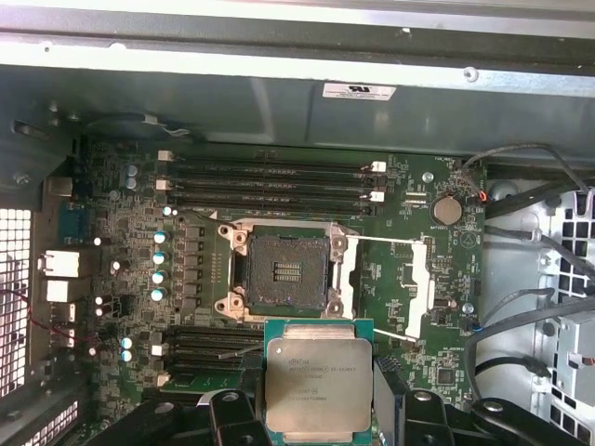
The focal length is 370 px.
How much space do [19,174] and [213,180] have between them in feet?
0.378

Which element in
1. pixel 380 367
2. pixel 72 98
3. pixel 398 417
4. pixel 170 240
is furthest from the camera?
pixel 170 240

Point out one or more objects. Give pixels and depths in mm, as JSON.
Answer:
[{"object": "cpu", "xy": [318, 386], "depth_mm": 144}, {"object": "socket", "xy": [285, 272], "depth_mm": 270}, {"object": "green board", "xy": [418, 373], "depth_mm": 274}]

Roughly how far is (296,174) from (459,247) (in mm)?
134

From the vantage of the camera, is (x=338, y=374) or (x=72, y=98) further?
(x=72, y=98)

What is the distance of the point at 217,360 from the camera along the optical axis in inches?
10.66

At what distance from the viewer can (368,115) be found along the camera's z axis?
19.4cm

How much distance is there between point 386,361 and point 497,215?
199mm

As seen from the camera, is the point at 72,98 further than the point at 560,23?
Yes

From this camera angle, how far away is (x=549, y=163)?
280mm

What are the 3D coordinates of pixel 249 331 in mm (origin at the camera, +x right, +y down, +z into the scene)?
(-35, 77, 272)

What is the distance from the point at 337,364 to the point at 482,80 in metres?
0.115

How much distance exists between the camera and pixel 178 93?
0.588 feet

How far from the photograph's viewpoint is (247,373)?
13.0 cm

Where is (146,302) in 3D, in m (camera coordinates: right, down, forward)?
(-0.113, 0.056, 0.273)

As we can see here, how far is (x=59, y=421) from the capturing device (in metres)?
0.240

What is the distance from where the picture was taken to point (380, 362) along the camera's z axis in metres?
0.139

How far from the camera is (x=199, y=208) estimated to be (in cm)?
27.2
